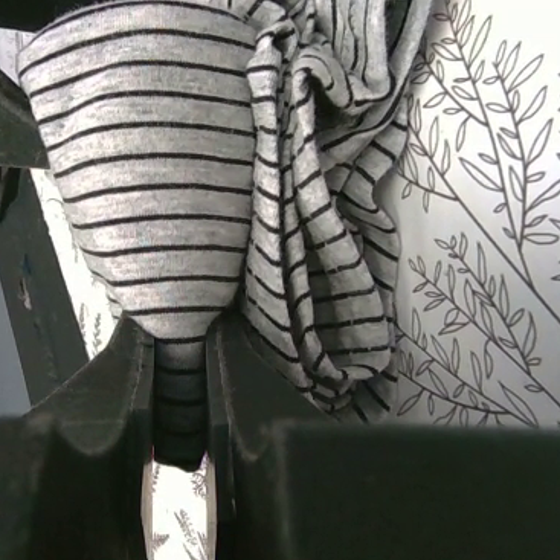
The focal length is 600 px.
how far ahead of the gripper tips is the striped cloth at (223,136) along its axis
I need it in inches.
0.2 inches.
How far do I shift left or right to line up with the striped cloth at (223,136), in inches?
0.3 inches to the right.
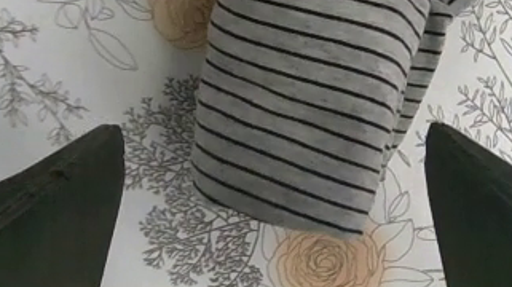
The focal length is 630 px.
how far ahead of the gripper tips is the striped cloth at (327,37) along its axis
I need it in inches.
1.3 inches.
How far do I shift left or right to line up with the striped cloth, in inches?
0.6 inches to the right.
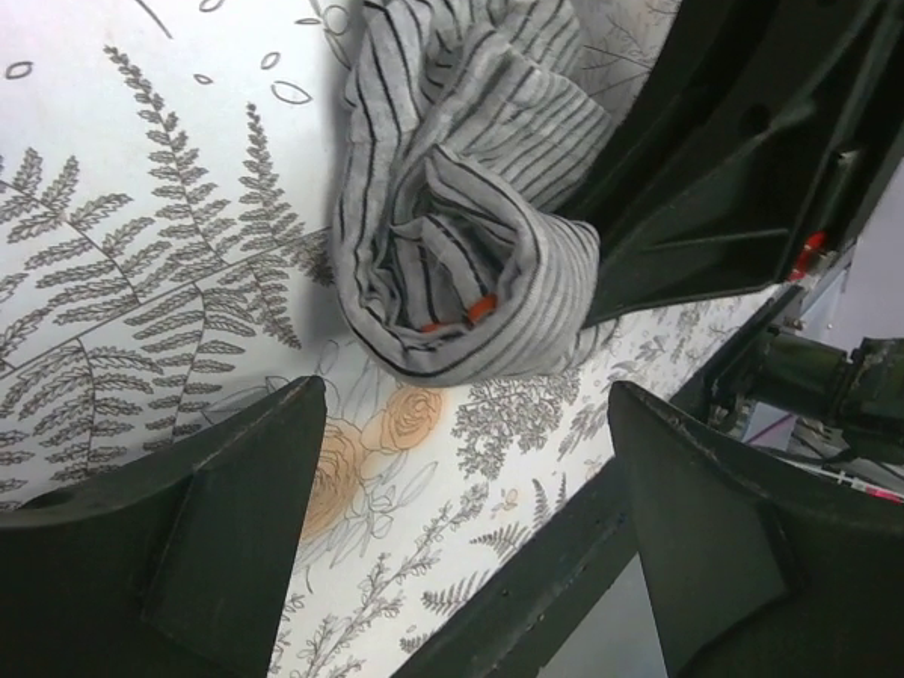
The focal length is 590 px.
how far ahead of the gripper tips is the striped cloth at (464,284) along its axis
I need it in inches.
0.5 inches.
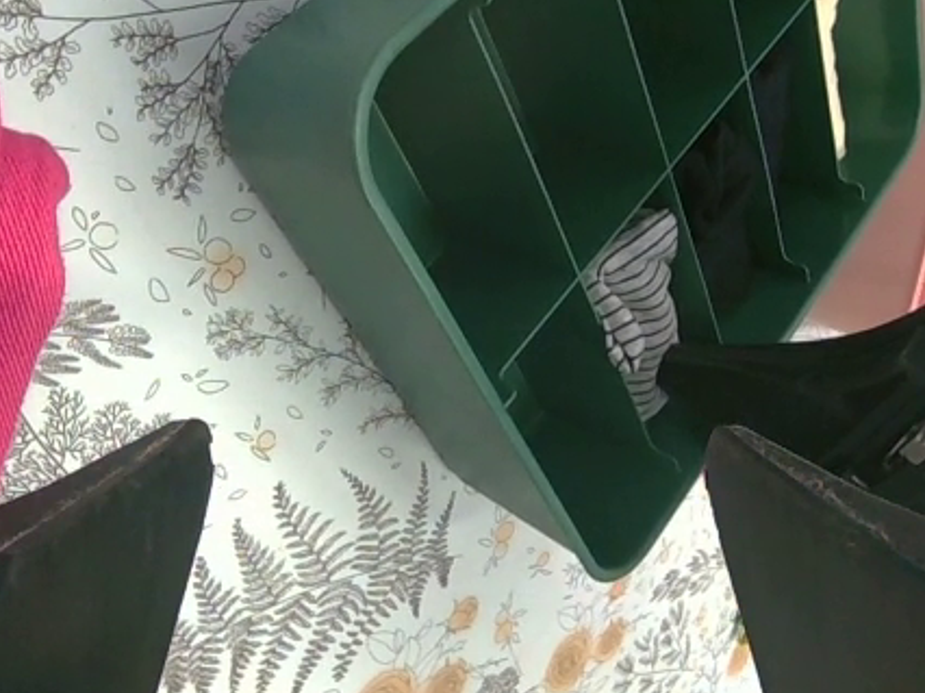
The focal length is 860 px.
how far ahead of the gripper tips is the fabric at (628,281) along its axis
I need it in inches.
5.8 inches.
